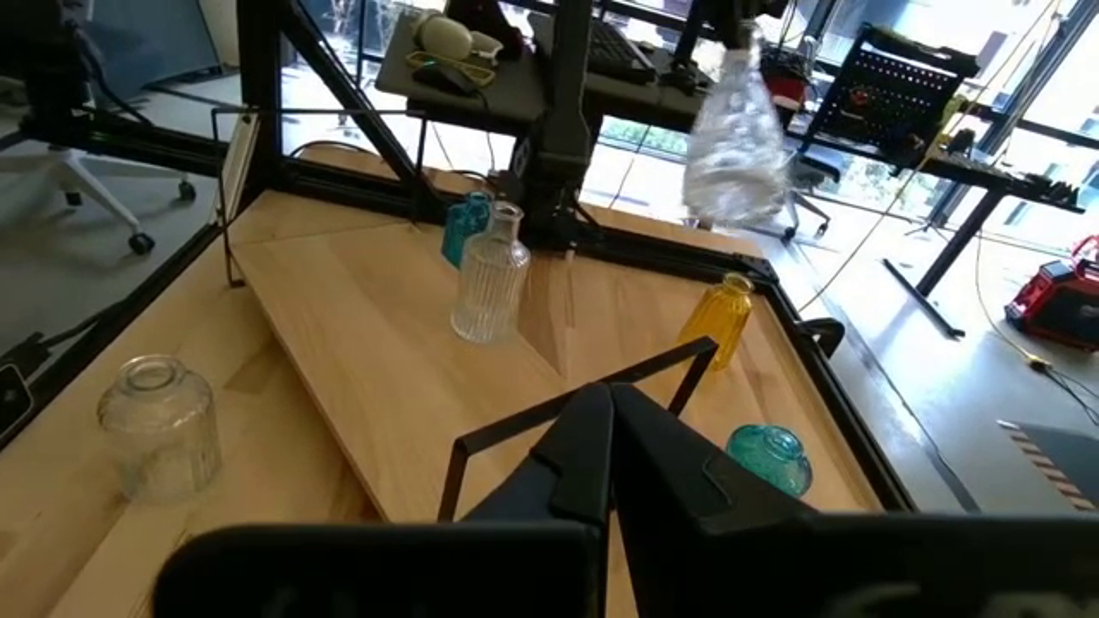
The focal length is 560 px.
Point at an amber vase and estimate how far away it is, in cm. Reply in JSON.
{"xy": [718, 318], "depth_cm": 62.1}
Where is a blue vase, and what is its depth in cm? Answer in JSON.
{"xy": [765, 448], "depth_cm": 43.6}
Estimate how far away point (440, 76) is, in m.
1.054
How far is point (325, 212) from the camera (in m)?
0.724
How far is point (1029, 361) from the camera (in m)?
2.885
